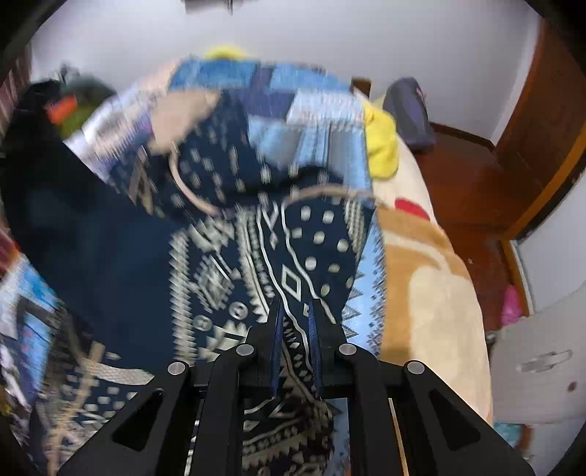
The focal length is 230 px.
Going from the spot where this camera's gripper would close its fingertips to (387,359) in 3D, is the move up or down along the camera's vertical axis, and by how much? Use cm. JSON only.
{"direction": "down", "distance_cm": 4.4}

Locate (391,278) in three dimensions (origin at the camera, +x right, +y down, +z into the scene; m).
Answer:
(0.076, 0.024, 0.165)

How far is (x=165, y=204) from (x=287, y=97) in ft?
1.021

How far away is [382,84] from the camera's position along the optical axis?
3.542 feet

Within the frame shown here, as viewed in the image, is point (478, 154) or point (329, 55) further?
point (478, 154)

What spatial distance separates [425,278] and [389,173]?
197 millimetres

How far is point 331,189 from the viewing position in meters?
0.189

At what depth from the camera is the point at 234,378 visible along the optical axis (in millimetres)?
61

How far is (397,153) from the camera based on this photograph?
1.045 ft

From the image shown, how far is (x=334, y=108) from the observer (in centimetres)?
32.6

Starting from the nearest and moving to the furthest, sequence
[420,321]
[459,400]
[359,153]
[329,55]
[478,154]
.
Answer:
[459,400]
[420,321]
[359,153]
[329,55]
[478,154]

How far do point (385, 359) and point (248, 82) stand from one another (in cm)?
60.2

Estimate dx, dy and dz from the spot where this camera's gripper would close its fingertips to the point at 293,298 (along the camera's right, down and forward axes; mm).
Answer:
(-2, -1, 25)

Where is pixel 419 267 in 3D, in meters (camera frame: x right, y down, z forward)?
(0.107, 0.017, 0.173)

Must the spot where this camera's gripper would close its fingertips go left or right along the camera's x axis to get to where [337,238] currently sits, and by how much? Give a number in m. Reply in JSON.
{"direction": "right", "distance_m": 0.032}

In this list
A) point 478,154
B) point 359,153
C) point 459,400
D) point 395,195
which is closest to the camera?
point 459,400

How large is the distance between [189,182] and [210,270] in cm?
10.3

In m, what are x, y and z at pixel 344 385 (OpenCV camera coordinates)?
(0.016, 0.046, 0.064)

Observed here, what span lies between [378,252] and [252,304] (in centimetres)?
10.8

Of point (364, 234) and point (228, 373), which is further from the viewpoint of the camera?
point (364, 234)

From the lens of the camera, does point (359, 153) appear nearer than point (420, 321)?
No

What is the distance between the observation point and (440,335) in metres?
0.145

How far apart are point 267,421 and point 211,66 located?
0.767 meters

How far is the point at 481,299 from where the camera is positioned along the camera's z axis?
0.698 m

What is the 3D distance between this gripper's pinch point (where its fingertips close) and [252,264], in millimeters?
61

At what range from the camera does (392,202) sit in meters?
0.299

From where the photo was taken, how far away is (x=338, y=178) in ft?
0.638
